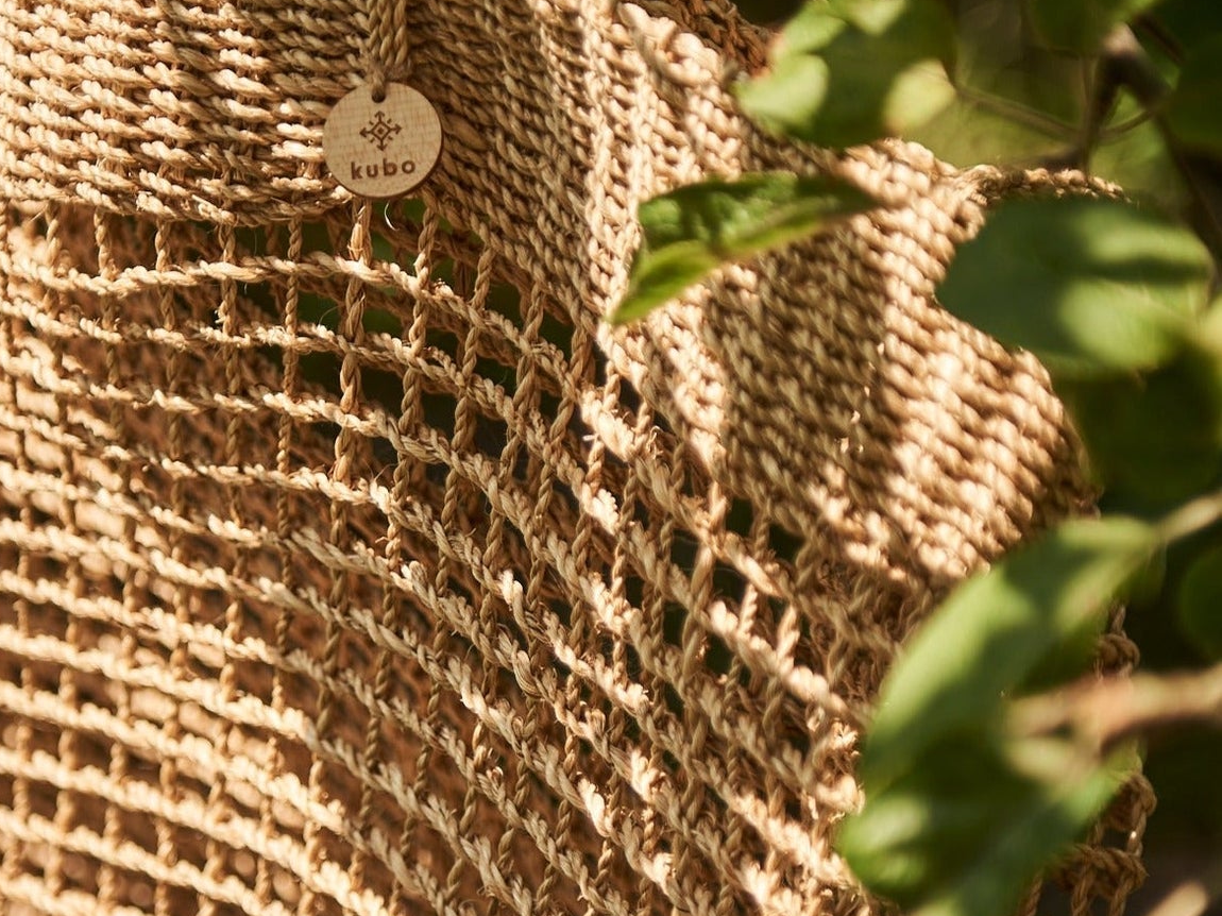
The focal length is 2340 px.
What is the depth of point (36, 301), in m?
0.71
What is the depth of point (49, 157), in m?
0.70
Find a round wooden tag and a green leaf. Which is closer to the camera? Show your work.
Round wooden tag: at (383, 140), depth ≈ 63.3 cm
Green leaf: at (1003, 637), depth ≈ 39.6 cm
Comparison: 39.6 < 63.3
Closer: green leaf
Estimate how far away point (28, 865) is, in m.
0.77
